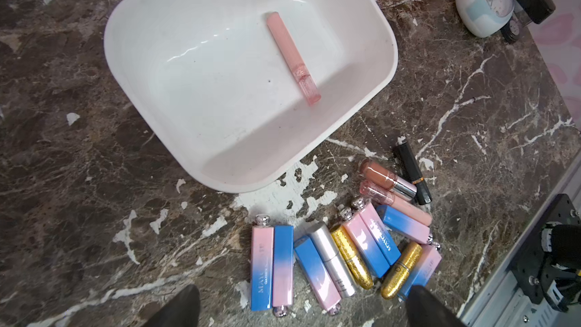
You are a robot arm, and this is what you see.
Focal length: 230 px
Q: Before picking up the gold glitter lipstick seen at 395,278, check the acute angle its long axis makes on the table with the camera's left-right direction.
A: 42 degrees
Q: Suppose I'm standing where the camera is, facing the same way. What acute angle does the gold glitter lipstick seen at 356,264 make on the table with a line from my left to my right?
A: 57 degrees
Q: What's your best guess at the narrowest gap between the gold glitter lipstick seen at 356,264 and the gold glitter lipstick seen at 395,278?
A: 20 millimetres
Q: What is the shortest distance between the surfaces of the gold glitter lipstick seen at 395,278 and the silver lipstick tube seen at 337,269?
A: 44 millimetres
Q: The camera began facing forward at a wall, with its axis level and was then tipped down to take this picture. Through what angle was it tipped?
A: 71 degrees
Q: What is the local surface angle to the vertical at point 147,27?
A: 6 degrees
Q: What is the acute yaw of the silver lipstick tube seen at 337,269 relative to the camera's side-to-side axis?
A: 60 degrees
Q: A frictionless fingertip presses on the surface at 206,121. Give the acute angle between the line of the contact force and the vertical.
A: 1 degree
